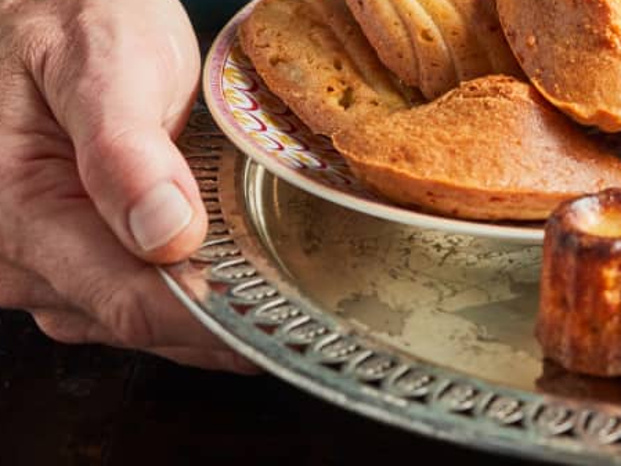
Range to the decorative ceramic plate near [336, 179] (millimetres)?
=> about 588 mm
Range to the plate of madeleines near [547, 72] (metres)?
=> about 0.584 m
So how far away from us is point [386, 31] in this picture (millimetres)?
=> about 616 mm
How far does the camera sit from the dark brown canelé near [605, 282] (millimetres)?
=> about 512 mm
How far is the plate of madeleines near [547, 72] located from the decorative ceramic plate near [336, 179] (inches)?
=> about 2.7 in
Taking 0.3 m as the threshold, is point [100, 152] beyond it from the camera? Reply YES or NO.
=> YES
